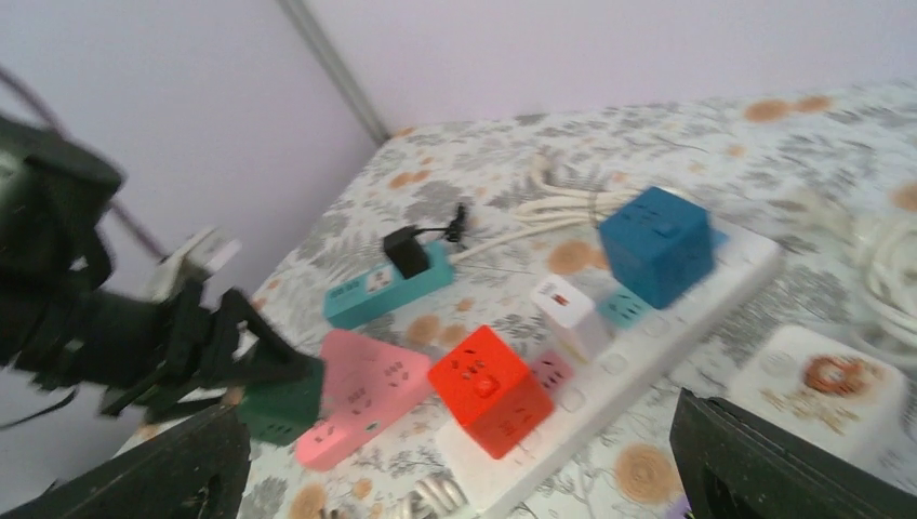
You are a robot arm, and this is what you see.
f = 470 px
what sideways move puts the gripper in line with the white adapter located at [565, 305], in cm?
That's 6.8 cm right.
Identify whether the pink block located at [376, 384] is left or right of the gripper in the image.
Left, as far as I can tell.
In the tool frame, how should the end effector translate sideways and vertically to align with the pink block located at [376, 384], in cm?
Shift 8.7 cm left and 21.5 cm down.
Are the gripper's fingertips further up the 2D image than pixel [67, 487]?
Yes.
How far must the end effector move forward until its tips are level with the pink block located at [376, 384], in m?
Approx. 0.268 m.
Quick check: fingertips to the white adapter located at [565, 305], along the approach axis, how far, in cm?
22.1 cm from the fingertips.
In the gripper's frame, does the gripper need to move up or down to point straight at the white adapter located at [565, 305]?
Move the gripper down.
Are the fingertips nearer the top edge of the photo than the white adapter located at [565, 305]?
No.
